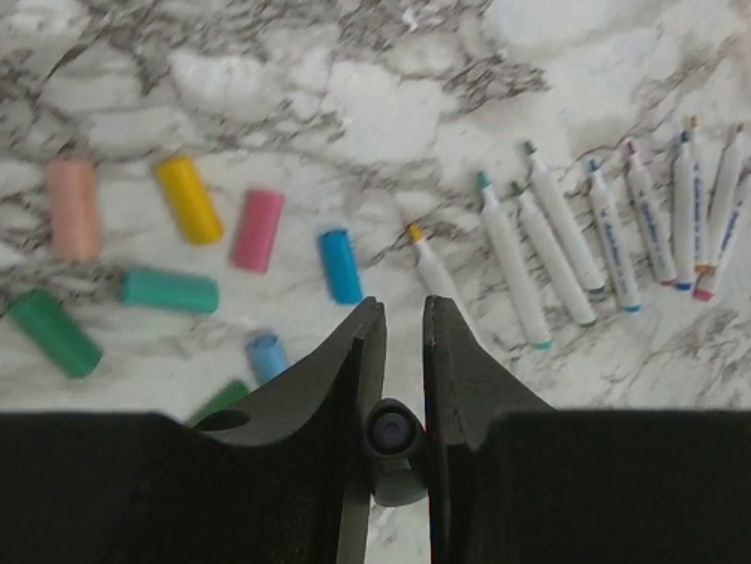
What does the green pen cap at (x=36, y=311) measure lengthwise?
3.1 cm.
